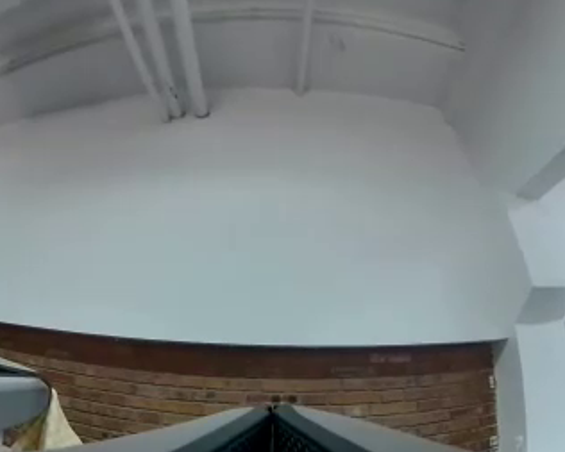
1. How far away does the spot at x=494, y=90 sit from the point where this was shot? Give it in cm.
128.2 centimetres.
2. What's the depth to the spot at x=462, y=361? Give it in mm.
1076 millimetres.
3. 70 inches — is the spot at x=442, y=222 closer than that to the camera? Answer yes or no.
Yes.
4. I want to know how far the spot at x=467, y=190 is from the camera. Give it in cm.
144.5 centimetres.
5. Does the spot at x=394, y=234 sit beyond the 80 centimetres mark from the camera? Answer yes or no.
Yes.
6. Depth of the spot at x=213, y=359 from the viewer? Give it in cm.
105.8 centimetres.
